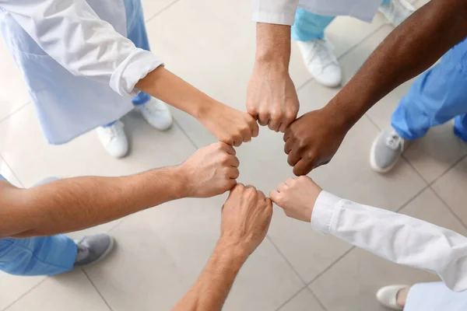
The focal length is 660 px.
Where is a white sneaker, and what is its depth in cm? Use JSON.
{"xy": [321, 62], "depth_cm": 293.4}
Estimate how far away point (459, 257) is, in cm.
199.8
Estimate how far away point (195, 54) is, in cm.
300.3
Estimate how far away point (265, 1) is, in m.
2.283
